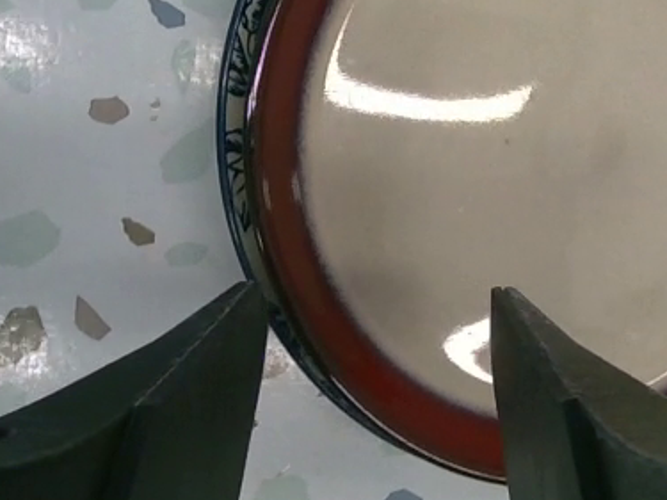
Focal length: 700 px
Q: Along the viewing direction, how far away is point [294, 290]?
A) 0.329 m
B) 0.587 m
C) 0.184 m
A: C)
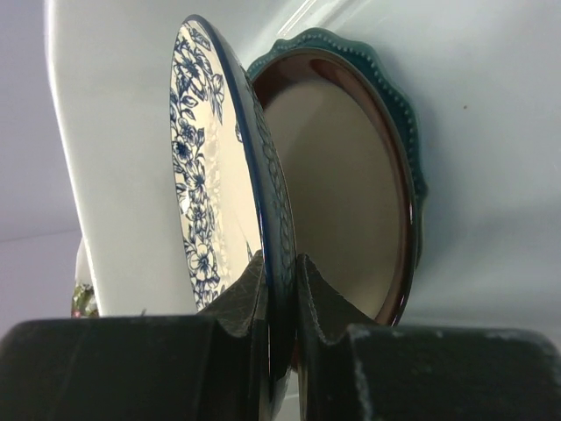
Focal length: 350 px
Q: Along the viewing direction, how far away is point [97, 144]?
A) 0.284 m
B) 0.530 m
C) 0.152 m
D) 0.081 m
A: A)
